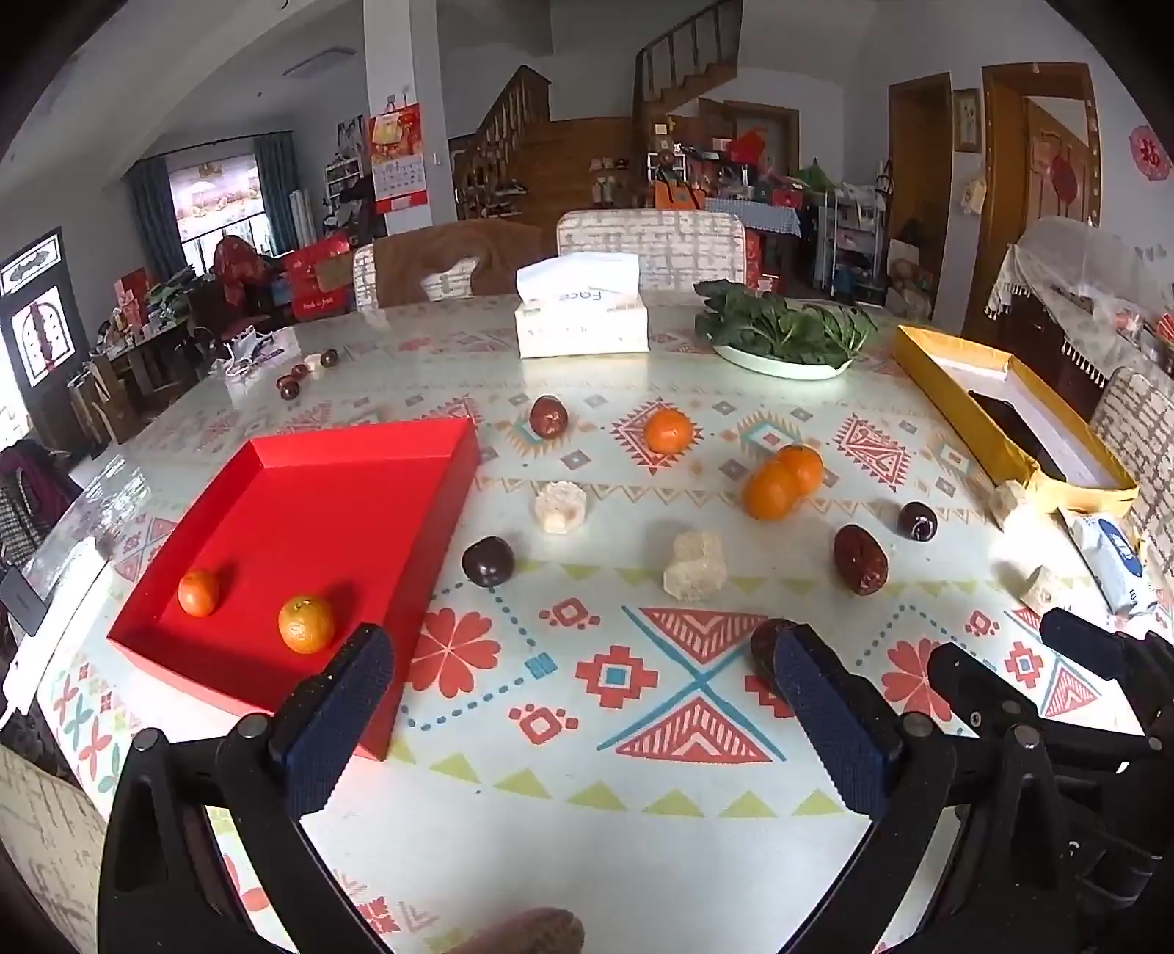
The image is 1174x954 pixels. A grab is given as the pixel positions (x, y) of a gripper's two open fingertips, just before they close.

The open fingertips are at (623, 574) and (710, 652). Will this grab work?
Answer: No

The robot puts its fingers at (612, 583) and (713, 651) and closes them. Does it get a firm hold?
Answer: No

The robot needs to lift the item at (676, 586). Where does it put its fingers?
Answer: [[637, 580], [743, 577]]

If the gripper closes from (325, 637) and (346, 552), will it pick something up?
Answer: No

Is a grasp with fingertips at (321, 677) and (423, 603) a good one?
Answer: No

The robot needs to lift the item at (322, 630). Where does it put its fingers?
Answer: [[286, 669], [353, 607]]

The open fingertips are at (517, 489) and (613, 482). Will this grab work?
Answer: No

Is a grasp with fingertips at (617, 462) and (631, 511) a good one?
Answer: No

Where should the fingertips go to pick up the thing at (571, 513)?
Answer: [[521, 520], [602, 509]]

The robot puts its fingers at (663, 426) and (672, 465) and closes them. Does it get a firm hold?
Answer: Yes

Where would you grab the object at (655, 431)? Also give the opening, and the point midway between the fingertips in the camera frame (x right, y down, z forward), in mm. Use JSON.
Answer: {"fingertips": [[616, 441], [716, 441]], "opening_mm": 76, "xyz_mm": [60, -40, 329]}

